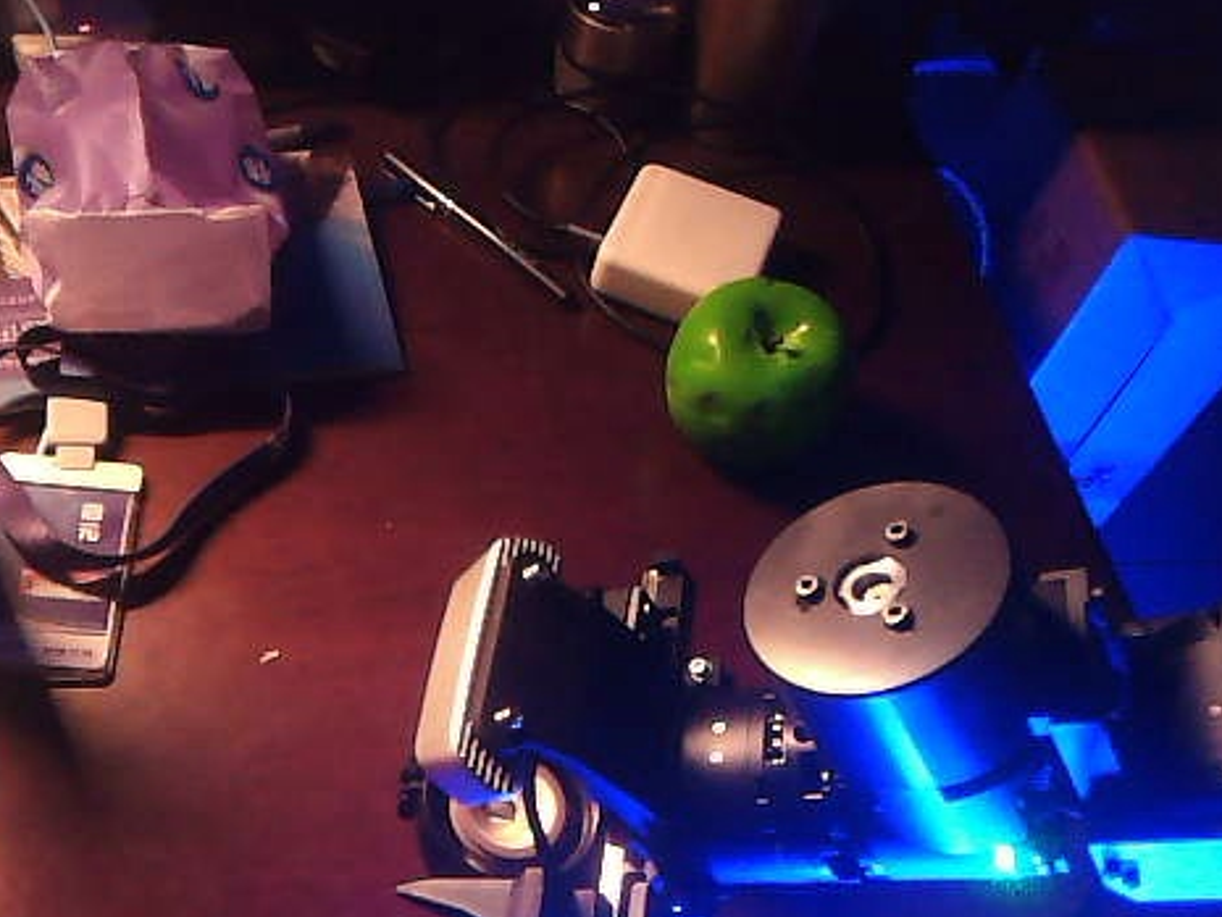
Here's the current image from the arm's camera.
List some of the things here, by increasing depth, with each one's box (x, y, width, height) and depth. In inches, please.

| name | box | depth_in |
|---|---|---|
| pink tissue pack | [8, 39, 278, 295] | 19.4 |
| green apple | [665, 276, 181, 192] | 19.8 |
| white power adapter | [591, 163, 190, 160] | 23.5 |

